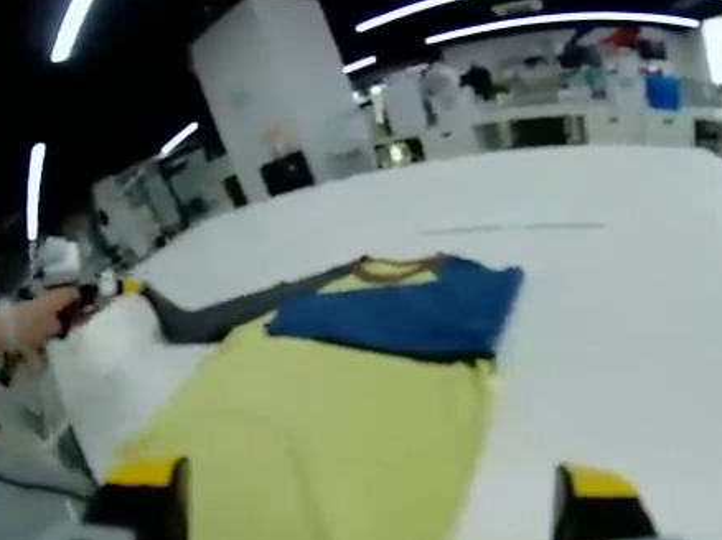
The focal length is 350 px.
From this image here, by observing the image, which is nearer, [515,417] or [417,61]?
[515,417]

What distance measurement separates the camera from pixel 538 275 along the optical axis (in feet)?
1.15

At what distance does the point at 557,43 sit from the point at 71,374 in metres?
6.94

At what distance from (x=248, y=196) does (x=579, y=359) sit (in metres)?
3.46

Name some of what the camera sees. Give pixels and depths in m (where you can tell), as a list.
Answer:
- thin pale strip [515, 226]: 0.481 m
- white table [679, 323]

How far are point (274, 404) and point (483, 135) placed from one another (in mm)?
2585

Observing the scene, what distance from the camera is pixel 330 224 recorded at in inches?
31.34

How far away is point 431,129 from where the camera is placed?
2330 mm

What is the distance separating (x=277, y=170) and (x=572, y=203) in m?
2.60

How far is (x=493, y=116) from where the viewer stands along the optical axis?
2.23m

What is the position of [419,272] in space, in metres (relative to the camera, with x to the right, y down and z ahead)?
(0.074, 0.003, 0.436)

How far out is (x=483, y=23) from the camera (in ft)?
15.44

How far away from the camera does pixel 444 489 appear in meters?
0.18

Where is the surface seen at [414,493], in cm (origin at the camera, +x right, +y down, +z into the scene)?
(3.4, 13.8, 18.1)

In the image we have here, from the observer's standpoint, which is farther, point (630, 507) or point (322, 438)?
point (322, 438)

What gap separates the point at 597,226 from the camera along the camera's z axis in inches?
15.83

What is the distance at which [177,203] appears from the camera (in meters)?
5.49

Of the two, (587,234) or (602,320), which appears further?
(587,234)
